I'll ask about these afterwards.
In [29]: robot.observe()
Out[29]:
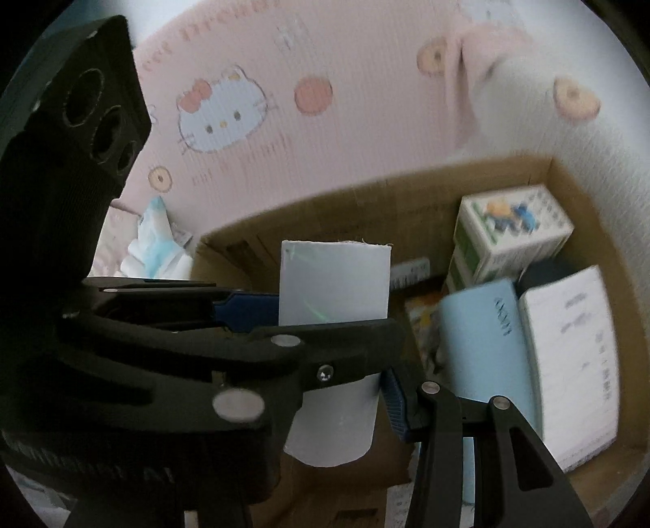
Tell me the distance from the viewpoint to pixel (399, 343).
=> 95 millimetres
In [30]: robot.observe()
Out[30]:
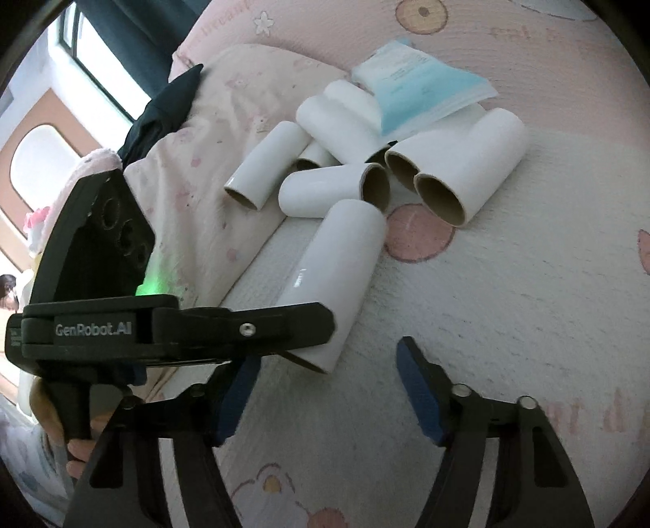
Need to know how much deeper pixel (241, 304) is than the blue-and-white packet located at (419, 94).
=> 74 millimetres
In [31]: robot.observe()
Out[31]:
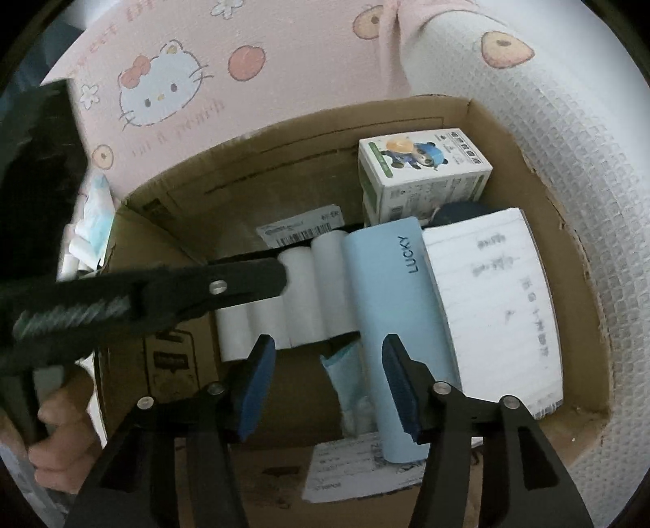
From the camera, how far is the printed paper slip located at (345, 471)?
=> 138 millimetres
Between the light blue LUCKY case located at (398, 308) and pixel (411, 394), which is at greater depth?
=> The light blue LUCKY case located at (398, 308)
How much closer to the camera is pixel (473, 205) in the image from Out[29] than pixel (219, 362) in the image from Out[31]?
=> 93 millimetres
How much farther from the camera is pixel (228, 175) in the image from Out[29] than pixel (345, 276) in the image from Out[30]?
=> 321 millimetres
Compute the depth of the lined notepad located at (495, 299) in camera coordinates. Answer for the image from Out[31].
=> 117 millimetres
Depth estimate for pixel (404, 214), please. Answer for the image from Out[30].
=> 167 millimetres
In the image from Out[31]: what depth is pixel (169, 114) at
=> 328 millimetres
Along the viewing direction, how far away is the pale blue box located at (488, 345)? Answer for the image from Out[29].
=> 134 millimetres
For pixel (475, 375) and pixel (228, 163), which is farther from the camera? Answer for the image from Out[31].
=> Pixel (228, 163)
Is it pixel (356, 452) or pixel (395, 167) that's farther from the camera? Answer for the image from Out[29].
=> Pixel (395, 167)
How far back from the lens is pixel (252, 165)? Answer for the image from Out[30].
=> 212 millimetres
